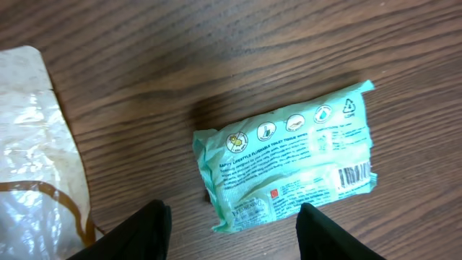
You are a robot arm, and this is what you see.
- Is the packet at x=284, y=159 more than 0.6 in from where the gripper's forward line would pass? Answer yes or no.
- Yes.
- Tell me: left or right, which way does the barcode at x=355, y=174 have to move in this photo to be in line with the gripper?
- Left.
